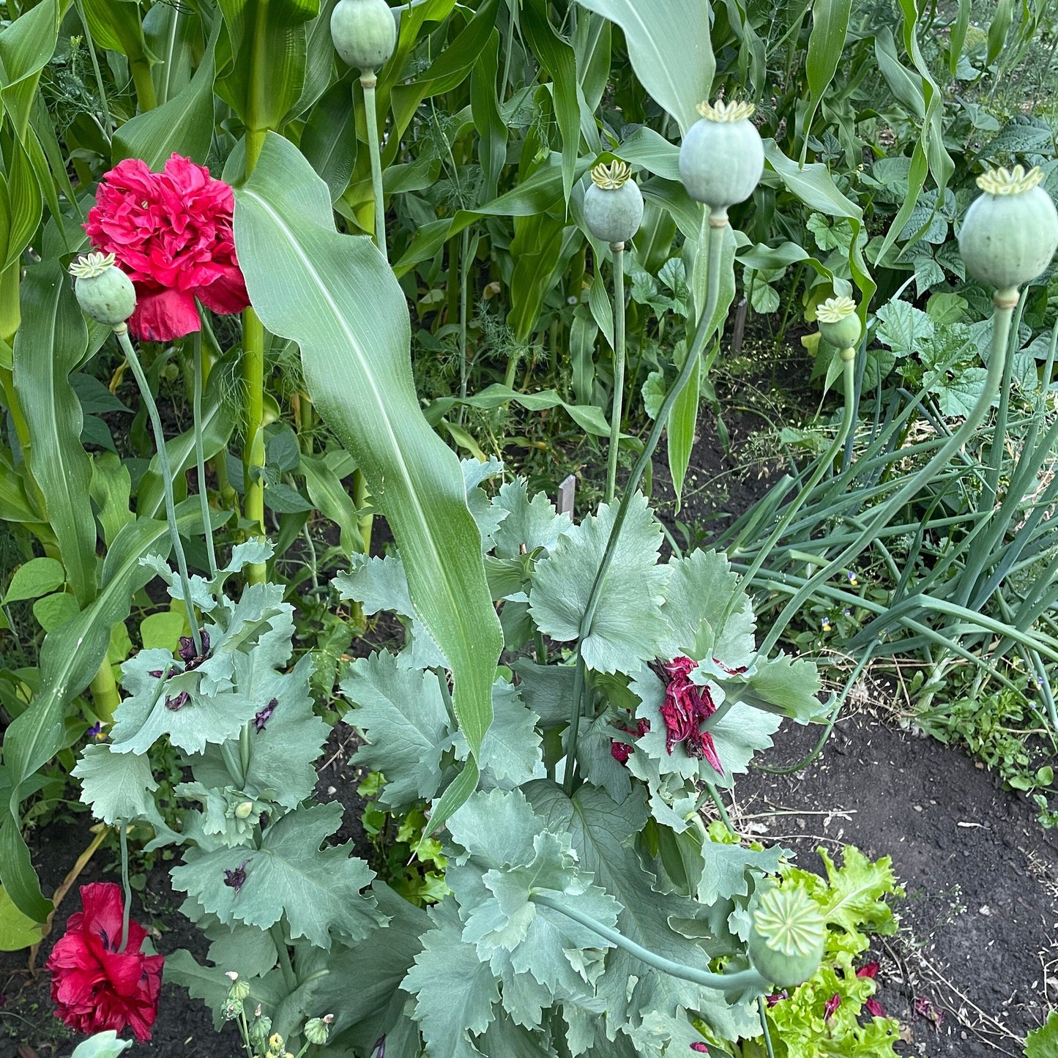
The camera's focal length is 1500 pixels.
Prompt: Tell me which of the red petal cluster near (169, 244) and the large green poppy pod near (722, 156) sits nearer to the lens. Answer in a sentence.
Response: Between the red petal cluster near (169, 244) and the large green poppy pod near (722, 156), the lens is nearest to the large green poppy pod.

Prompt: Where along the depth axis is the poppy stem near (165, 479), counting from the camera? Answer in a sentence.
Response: The camera's distance to the poppy stem near (165, 479) comes out to 84.7 cm.

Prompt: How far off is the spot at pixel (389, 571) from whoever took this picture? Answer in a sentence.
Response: The spot at pixel (389, 571) lies at roughly 96.7 cm from the camera.

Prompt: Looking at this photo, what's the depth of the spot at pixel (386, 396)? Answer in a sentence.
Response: The camera sees the spot at pixel (386, 396) at a depth of 85.1 cm.

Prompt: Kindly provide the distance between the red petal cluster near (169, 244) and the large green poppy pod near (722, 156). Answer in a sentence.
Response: Taking depth into account, the red petal cluster near (169, 244) and the large green poppy pod near (722, 156) are 32.8 cm apart.

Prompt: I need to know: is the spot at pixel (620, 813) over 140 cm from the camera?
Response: nope

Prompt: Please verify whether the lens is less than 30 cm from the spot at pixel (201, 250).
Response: nope

